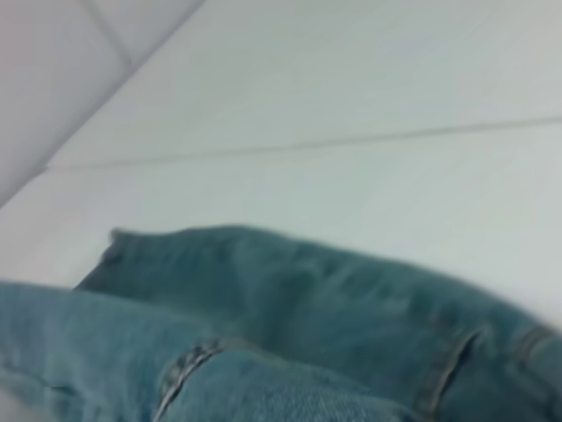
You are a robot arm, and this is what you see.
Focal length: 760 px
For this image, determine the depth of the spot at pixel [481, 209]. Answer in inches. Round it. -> around 16 inches
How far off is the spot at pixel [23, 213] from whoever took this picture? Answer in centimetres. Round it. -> around 87 centimetres
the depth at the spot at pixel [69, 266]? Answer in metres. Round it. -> around 0.68 metres
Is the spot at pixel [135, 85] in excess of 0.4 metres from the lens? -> yes
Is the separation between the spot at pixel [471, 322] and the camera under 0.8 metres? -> yes
